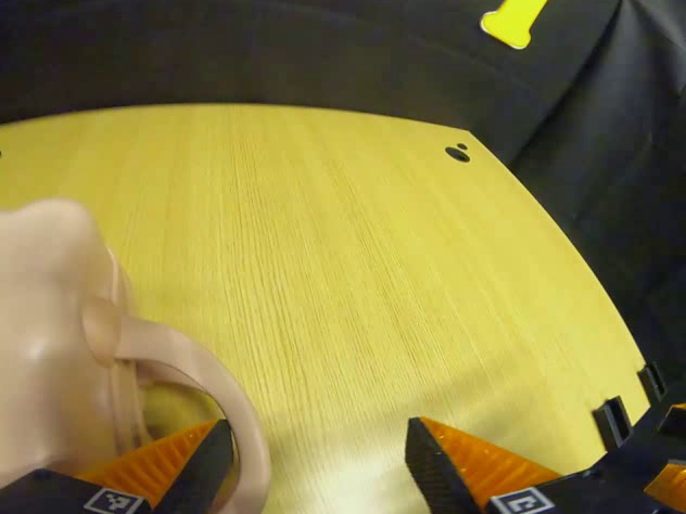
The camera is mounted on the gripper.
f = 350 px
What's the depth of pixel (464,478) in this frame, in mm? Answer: 87 mm.
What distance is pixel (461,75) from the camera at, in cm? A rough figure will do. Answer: 59 cm.
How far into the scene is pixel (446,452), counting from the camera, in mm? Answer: 107 mm.
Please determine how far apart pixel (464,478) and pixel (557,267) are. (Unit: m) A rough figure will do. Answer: 0.54 m.
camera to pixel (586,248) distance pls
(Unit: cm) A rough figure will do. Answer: 80 cm.
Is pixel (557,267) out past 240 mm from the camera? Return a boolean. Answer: True
